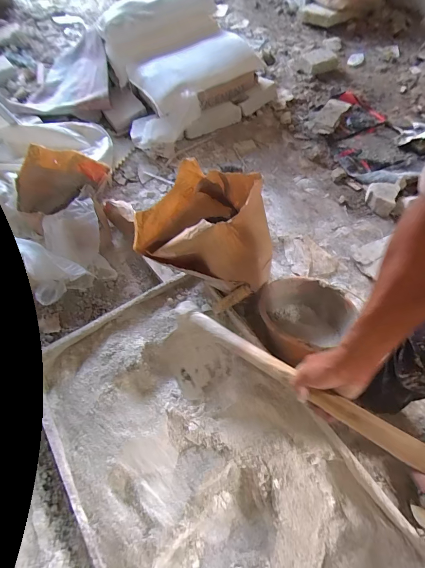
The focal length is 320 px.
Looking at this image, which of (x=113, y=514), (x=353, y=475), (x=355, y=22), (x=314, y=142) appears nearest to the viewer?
(x=113, y=514)

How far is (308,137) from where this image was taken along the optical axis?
166.8 centimetres

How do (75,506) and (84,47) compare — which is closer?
(75,506)

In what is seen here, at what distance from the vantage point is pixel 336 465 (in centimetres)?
82.7

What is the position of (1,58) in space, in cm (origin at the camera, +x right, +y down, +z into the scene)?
(-110.4, -117.5, 167.8)

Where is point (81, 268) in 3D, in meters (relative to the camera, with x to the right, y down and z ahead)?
(-0.444, -0.052, 1.087)

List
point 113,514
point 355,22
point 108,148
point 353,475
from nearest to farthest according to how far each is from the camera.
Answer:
point 113,514, point 353,475, point 108,148, point 355,22

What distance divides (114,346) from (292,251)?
758 mm

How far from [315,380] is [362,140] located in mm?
1570

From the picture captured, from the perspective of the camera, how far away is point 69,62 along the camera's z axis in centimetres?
162.2

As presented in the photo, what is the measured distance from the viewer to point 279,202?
1.412m

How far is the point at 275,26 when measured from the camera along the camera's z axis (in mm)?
2233

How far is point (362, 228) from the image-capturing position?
4.390ft

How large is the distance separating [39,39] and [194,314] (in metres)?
2.009

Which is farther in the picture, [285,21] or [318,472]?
[285,21]

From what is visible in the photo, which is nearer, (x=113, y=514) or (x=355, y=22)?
(x=113, y=514)

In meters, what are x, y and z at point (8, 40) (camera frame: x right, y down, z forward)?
(-1.116, -1.331, 1.757)

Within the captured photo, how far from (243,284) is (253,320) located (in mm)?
233

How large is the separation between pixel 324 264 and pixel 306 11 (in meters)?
2.054

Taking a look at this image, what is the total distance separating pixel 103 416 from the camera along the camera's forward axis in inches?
33.15

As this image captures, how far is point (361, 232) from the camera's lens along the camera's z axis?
52.18 inches

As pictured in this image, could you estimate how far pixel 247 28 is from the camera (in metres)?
2.118

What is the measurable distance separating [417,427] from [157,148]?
4.893 ft
